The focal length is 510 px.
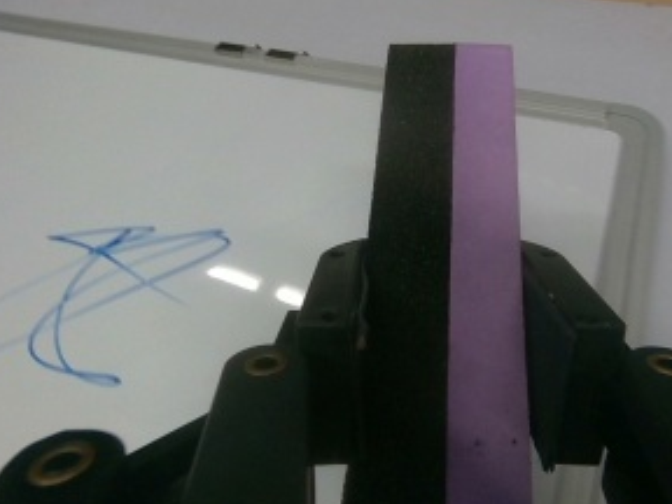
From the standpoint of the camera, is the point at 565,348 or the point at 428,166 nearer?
the point at 565,348

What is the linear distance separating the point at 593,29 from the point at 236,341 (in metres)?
0.257

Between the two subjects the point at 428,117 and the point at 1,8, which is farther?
the point at 1,8

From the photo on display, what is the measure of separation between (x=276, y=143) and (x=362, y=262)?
17.3 centimetres

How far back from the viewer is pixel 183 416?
0.613 ft

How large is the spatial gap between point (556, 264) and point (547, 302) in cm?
1.4

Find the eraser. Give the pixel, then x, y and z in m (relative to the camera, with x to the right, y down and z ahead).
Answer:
(453, 267), at (0.022, 0.003, 0.091)

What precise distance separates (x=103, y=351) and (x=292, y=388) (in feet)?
0.551

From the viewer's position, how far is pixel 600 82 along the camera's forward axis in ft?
0.821

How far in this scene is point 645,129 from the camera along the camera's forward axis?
217mm

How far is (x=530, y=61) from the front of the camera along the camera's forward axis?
10.55 inches

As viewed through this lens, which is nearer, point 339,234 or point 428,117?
point 428,117

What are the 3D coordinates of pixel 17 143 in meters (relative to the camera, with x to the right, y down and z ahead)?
(-0.172, -0.059, 0.294)

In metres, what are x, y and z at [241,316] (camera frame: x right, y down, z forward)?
(-0.037, 0.025, 0.205)

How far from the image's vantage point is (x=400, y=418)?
0.262 feet

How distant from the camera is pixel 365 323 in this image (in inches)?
3.37

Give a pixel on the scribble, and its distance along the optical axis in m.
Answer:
[68,292], 0.228 m

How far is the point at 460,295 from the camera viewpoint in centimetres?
8.8

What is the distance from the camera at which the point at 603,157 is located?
21.4 centimetres
